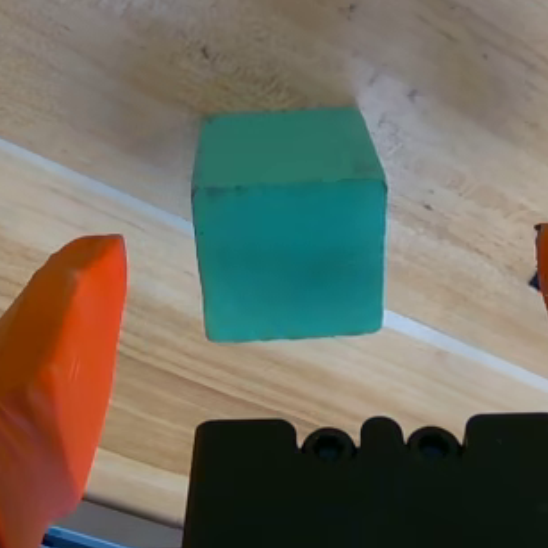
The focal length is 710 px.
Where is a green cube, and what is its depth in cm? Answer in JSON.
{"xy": [288, 224], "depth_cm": 14.6}
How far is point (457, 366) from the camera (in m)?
0.221
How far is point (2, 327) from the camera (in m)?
0.108
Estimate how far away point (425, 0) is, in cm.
16.5
